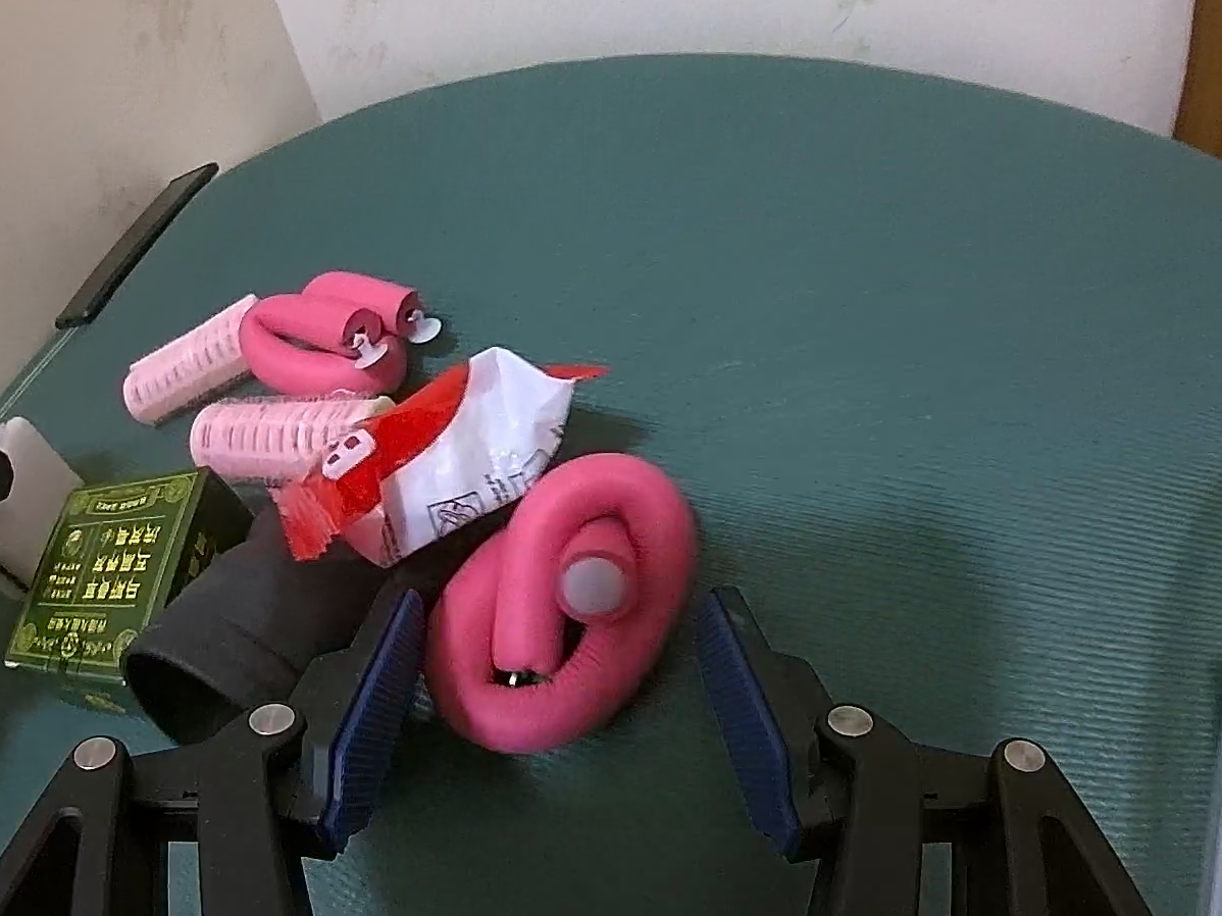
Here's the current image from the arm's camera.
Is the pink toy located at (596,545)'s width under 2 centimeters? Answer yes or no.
No
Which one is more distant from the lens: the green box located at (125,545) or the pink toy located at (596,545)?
My answer is the green box.
